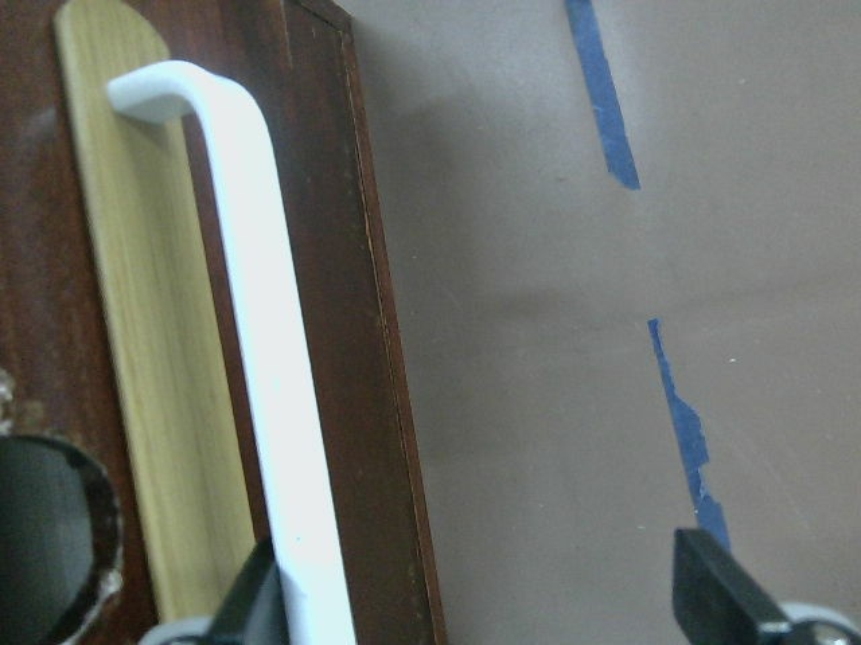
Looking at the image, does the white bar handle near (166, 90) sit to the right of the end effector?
No
